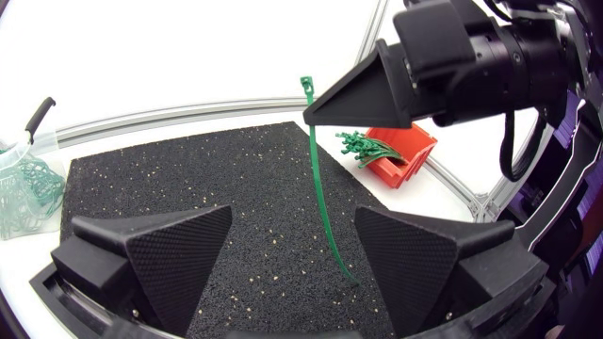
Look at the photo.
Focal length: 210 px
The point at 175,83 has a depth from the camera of 471 mm.
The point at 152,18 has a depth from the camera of 332 mm.
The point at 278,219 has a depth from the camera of 333 mm.
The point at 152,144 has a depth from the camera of 387 mm.
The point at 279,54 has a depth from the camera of 604 mm.
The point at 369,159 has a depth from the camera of 454 mm.
